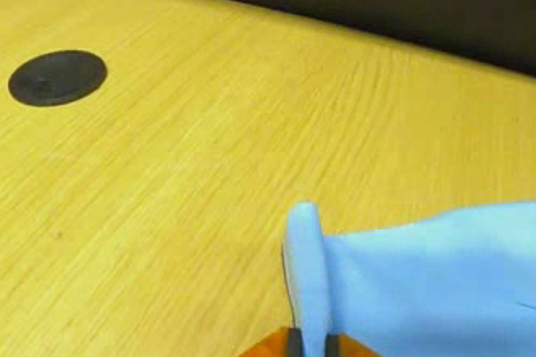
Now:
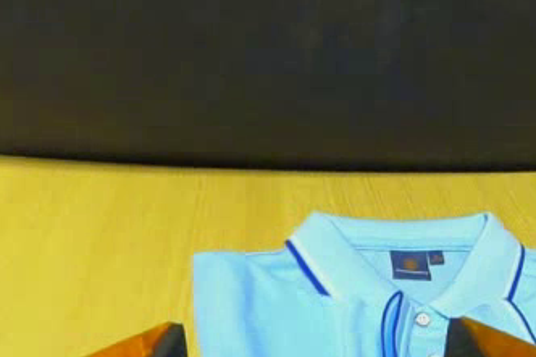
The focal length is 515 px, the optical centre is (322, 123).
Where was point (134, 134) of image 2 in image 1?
[516, 23]
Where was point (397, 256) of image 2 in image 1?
out of view
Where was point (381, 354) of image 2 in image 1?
out of view
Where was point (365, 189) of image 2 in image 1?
out of view
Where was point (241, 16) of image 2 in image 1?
out of view
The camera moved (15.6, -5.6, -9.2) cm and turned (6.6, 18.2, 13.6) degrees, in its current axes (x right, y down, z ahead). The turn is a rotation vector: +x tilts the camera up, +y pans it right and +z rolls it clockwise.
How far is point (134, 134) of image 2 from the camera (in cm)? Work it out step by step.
Match in image 1: (516, 23)
Lens distortion: too large to triangulate
Estimated depth: about 39.5 cm
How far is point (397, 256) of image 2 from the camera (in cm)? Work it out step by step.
Match in image 1: out of view, so can't triangulate
Estimated depth: about 34.2 cm
